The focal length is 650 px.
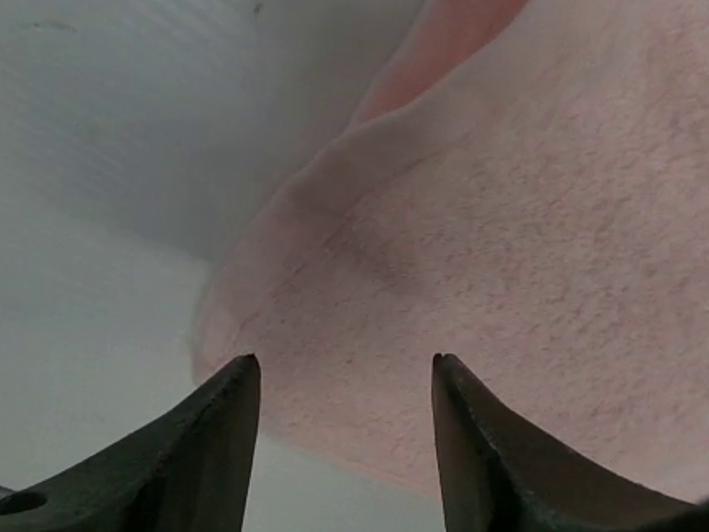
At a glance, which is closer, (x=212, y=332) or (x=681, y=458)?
(x=212, y=332)

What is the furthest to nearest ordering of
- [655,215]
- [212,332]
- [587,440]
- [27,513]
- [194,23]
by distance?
1. [587,440]
2. [212,332]
3. [655,215]
4. [194,23]
5. [27,513]

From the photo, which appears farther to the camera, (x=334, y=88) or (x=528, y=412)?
(x=528, y=412)

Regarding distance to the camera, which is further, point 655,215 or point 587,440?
point 587,440

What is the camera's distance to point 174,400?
0.194 metres

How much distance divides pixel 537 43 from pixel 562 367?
0.095 meters

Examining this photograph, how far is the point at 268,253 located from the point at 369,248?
2.5 centimetres

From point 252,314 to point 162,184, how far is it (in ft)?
0.136

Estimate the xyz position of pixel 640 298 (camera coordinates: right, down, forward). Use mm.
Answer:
(76, 9, 167)

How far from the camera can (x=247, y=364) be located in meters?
0.138

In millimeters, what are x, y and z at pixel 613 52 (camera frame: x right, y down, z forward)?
(54, -44, 130)

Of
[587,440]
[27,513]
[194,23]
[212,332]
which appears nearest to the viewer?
[27,513]

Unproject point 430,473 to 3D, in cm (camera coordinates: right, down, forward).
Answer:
(2.5, 6.7, 20.8)

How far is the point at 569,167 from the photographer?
14.6cm

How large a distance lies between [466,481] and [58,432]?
0.155 meters

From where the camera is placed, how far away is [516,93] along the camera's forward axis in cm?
13.5

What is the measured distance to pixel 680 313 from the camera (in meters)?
0.170

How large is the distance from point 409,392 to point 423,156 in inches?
3.00

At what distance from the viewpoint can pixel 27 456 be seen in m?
0.211

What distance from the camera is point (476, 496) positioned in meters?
0.087

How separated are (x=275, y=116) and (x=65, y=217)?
0.193 ft

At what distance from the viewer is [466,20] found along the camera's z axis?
0.128 metres

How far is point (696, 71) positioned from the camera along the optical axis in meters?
0.132
